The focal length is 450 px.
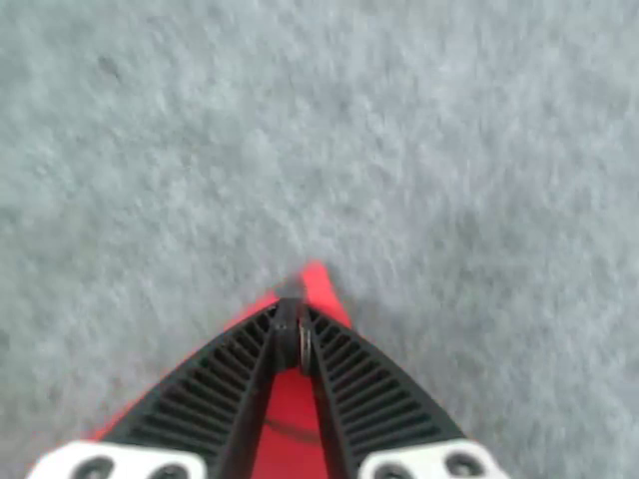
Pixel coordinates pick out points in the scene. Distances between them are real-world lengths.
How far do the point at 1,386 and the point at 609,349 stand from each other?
197 mm

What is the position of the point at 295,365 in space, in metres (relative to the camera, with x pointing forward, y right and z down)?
(0.122, -0.009, 0.034)

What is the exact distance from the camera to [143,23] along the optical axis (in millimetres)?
134

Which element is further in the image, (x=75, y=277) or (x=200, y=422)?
(x=75, y=277)

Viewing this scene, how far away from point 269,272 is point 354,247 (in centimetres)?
2.9

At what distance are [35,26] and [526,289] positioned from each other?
0.574ft

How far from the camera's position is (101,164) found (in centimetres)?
12.8

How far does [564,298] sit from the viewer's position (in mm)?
164

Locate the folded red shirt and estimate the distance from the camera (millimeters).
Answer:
[318, 284], 141 millimeters

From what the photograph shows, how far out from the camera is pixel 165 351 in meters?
0.129

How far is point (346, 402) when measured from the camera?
0.091 metres

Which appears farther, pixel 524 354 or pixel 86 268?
pixel 524 354

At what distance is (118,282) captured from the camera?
0.417ft

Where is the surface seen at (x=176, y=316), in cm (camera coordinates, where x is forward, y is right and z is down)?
(13.0, -4.4, 2.2)

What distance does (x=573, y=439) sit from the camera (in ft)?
0.529

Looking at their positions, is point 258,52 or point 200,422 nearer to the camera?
point 200,422

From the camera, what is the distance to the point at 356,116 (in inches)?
5.86

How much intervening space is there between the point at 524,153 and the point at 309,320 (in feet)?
0.338
